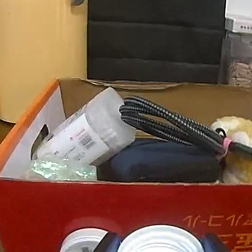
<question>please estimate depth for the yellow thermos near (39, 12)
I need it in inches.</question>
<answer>Close to 15.4 inches.</answer>
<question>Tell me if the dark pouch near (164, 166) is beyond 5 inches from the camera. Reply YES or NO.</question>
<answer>YES</answer>
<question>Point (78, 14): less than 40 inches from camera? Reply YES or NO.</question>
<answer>YES</answer>
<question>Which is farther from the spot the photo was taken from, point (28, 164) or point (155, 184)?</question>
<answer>Point (28, 164) is further.</answer>
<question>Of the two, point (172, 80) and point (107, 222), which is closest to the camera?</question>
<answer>That's point (107, 222).</answer>
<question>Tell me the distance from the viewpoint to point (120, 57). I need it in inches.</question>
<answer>Around 21.9 inches.</answer>
